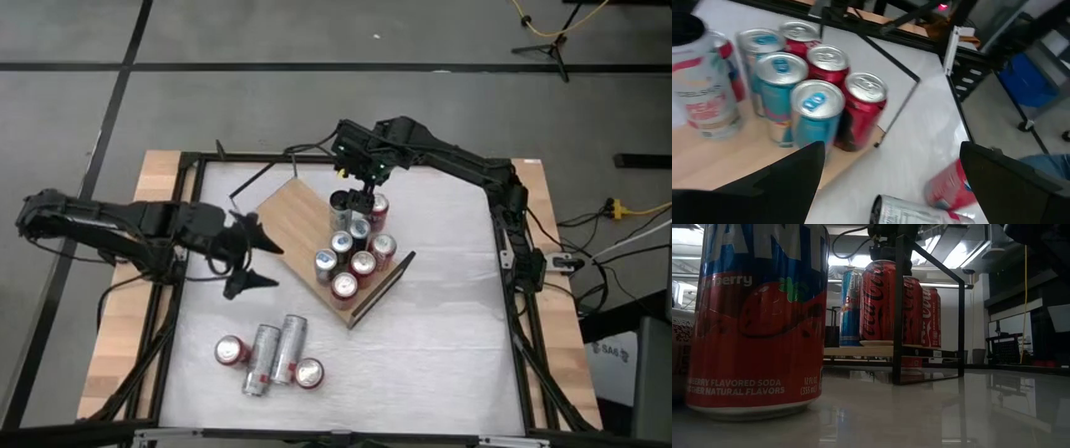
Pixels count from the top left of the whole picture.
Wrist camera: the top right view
Which way to the shelf cans located at x=803, y=93 from the tool tip, left or right?
[a] right
[b] left
Answer:
b
Tell me how the hand must move, in its own frame, to be at the white-labelled can located at x=706, y=93.
[a] right: 19 cm / up: 0 cm / forward: 11 cm
[b] left: 19 cm / up: 0 cm / forward: 11 cm
Answer:
b
Along the gripper's forward direction, how far do the fingertips have left to the shelf cans located at x=803, y=93?
[a] 5 cm
[b] 10 cm
Answer:
b
